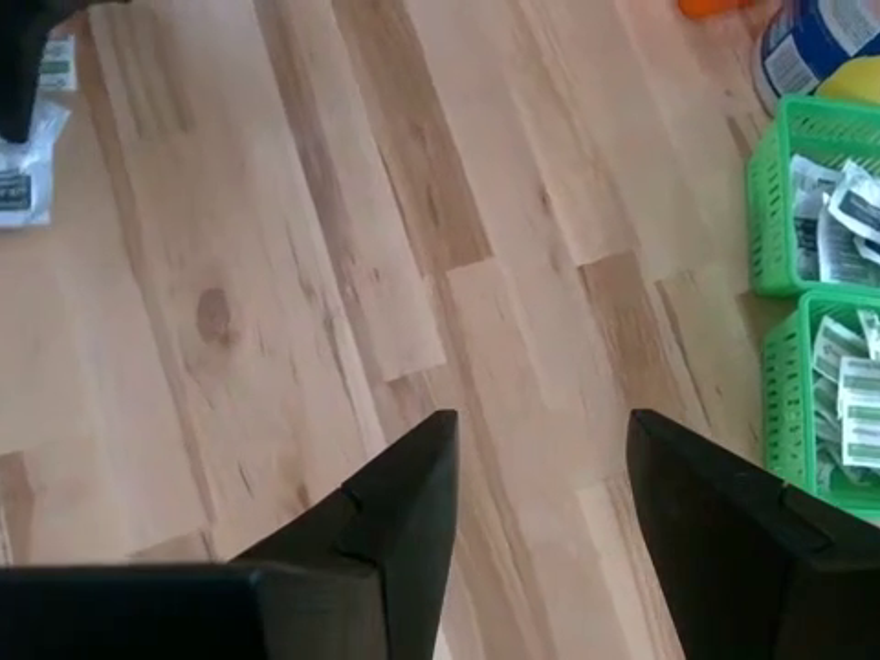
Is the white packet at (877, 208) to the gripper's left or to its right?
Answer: right
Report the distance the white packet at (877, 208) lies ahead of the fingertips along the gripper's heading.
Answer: 248mm
